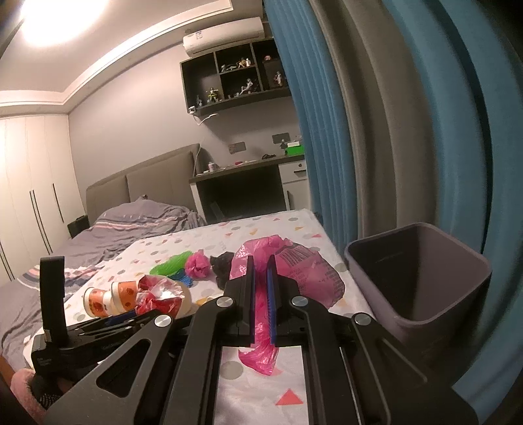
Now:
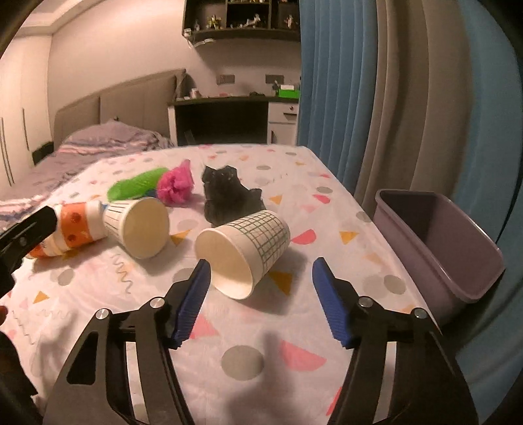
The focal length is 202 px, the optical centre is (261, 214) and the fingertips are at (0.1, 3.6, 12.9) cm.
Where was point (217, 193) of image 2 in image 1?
[220, 272]
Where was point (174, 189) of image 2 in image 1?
[196, 268]
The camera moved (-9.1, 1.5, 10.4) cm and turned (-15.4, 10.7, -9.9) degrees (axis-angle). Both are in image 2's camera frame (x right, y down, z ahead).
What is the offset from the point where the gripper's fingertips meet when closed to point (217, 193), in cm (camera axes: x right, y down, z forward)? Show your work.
Match in image 1: (220, 272)
Lens distortion: small
Without the rotation = (220, 272) rotated by (15.4, -10.7, 9.9) degrees = (176, 207)
Disparity in x = 176 - 217 = -41 px
Pixels from centre = 176 - 261 = -85 px
Depth = (focal length · move right - pixels from centre · move ahead) / disparity = (202 · (-9.1) - (-85) · 10.4) / (-41) = (-1838.2 - (-884)) / (-41) = -954.2 / (-41) = 23.3 cm
Right of the camera = (x - centre x) · depth / focal length = (217 - 261) · 23.3 / 202 = -5.1 cm
Down from the camera = (y - centre y) · depth / focal length = (193 - 214) · 23.3 / 202 = -2.4 cm
Offset = (right, down, depth) - fingertips = (-5.1, -2.4, 23.3) - (0.1, 3.6, 12.9) = (-5.2, -6.0, 10.4) cm
Between the fingers? no
